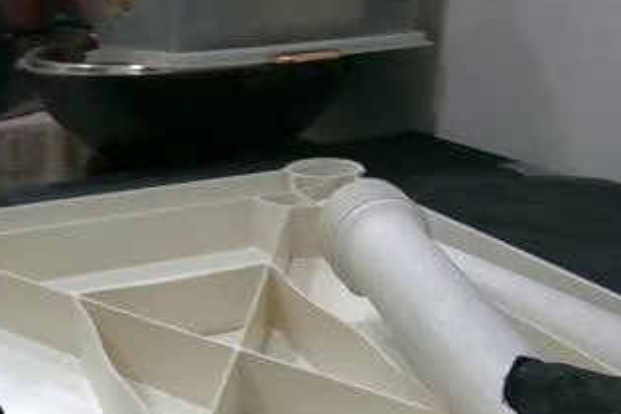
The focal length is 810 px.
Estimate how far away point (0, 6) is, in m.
0.992
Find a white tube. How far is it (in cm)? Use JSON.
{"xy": [383, 253], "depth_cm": 30.7}
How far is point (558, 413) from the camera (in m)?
0.090
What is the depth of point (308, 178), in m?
0.488
